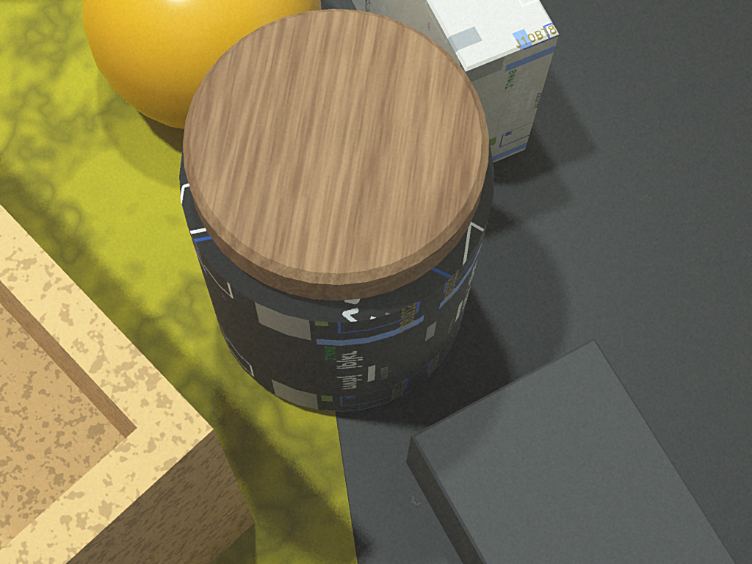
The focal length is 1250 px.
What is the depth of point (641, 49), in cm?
43.6
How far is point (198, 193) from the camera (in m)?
0.291
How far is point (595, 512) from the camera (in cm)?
34.3
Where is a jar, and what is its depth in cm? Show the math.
Location: (337, 203)
Edge pixels: (180, 192), (486, 226)
Size in the image = √((486 - 180)² + (226 - 192)²) = 308 px
Physical size ≈ 7.6 cm
Distance = focal length · physical size / size in the image = 1250 · 7.6 / 308 = 30.8 cm
